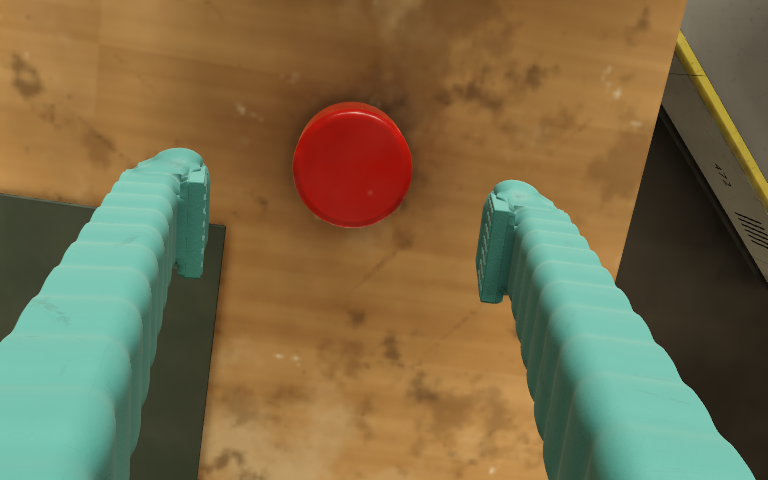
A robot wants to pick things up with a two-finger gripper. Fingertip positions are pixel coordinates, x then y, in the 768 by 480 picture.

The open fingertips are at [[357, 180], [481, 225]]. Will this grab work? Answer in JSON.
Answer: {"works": false, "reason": "finger_hits_object"}

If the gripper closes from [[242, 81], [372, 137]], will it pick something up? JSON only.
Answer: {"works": false, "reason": "finger_hits_object"}

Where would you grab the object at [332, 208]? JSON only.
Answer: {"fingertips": [[277, 167], [424, 155]]}

